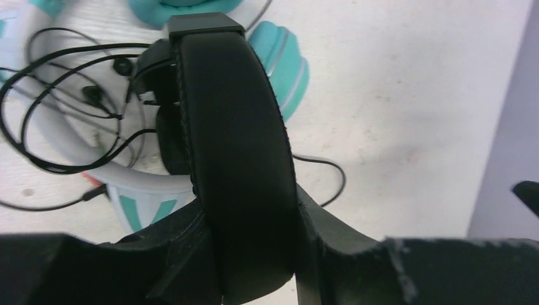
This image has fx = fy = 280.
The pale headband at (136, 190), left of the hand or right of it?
left

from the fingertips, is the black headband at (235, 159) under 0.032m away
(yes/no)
no

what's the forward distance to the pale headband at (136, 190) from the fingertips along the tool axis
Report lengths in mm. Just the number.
40

